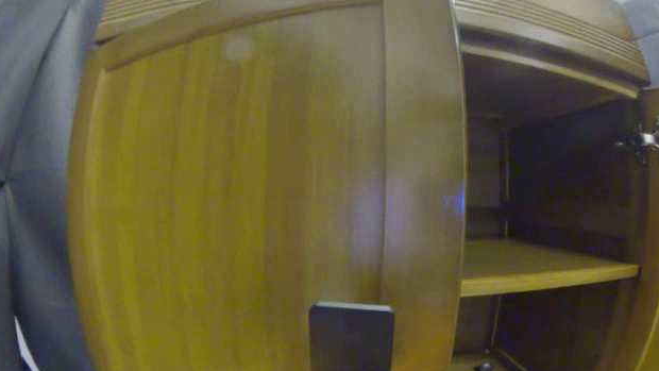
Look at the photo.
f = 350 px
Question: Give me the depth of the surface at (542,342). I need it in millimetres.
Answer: Approx. 330 millimetres.

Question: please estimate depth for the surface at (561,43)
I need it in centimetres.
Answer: Approx. 18.2 centimetres.

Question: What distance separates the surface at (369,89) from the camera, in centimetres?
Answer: Approx. 12.9 centimetres.

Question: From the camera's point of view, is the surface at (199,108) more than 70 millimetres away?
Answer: Yes.

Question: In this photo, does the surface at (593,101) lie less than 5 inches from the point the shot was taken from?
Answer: No.

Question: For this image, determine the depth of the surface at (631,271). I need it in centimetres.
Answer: Approx. 19.0 centimetres.

